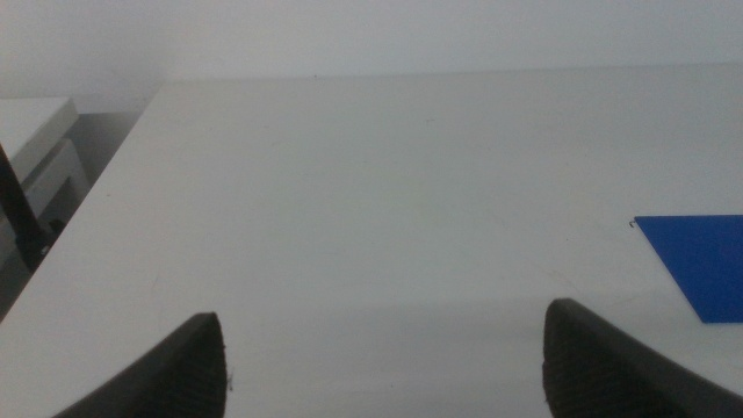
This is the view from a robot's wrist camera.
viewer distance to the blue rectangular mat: 34.1cm.
